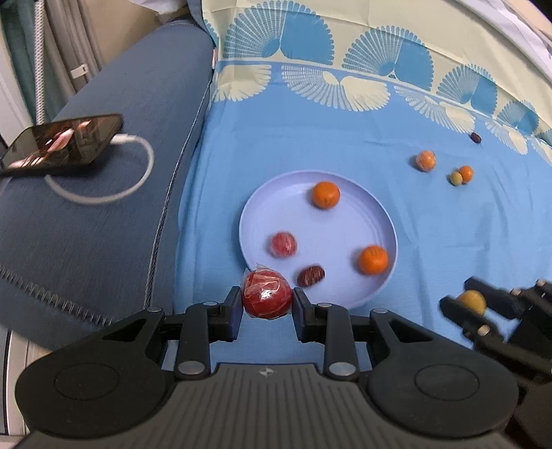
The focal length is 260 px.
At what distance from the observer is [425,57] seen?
18.72 inches

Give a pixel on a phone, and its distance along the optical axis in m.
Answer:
(62, 143), 0.178 m

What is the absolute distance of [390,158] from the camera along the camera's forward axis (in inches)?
16.43

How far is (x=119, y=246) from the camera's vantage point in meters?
0.202

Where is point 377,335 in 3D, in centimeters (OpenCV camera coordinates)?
(3.9, 3.7, 8.0)

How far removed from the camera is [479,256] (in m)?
0.309

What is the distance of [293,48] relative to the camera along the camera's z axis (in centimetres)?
49.8

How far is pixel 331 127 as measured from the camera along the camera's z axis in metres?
0.456

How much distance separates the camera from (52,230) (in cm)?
15.2

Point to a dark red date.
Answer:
(311, 275)

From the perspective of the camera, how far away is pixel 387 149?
0.429m

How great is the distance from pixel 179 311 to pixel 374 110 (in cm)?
54.1

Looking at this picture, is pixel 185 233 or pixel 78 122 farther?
pixel 185 233

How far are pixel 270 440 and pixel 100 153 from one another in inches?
8.94

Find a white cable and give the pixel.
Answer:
[100, 200]

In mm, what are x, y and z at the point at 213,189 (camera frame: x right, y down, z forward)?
(-79, -58, 358)

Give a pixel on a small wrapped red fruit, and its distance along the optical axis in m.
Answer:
[283,244], 0.294 m

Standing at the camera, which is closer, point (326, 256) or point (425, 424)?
point (425, 424)

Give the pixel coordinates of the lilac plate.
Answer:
[345,301]

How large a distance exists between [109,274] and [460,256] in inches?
17.53

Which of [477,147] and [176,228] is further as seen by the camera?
[477,147]

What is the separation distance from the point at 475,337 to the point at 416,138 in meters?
0.465
